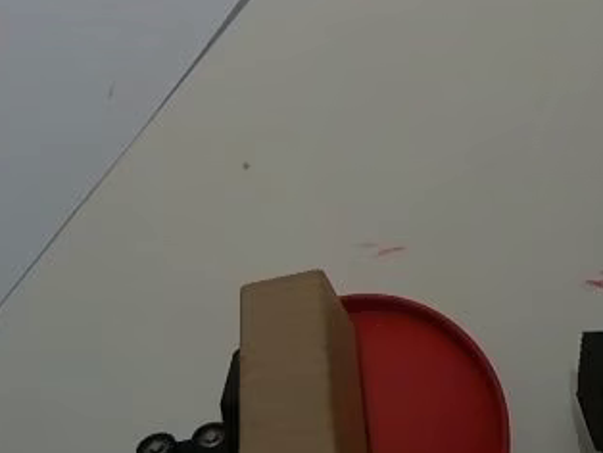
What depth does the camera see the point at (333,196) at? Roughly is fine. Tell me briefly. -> The distance from the camera to the point at (333,196) is 0.22 metres.
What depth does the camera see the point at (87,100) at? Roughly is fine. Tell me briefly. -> The distance from the camera to the point at (87,100) is 0.24 metres.
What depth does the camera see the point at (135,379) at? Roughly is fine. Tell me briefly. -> The distance from the camera to the point at (135,379) is 0.19 metres.
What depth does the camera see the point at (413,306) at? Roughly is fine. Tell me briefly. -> The distance from the camera to the point at (413,306) is 0.19 metres.
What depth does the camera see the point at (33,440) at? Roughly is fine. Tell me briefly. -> The distance from the camera to the point at (33,440) is 0.19 metres.
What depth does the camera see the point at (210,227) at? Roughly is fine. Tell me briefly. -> The distance from the camera to the point at (210,227) is 0.22 metres.
